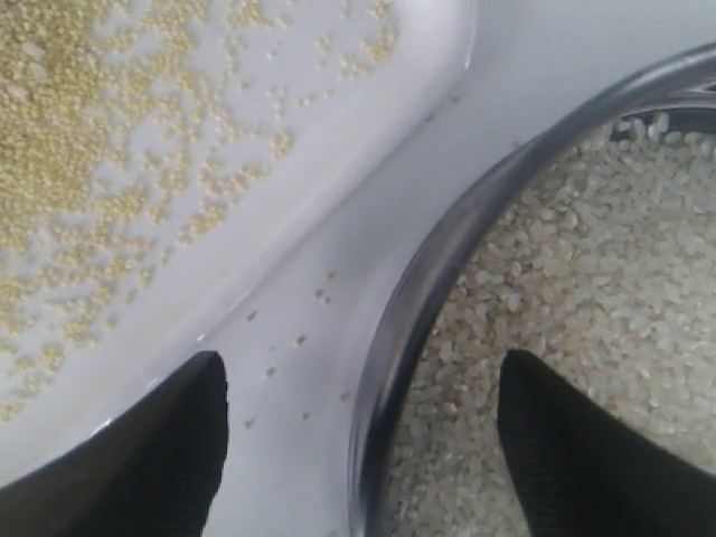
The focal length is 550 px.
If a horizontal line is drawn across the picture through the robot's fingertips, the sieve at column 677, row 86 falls above it.
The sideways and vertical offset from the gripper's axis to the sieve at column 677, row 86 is 0.09 m to the right and 0.06 m up.
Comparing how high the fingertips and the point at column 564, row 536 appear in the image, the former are higher.
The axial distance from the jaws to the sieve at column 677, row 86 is 0.06 m.
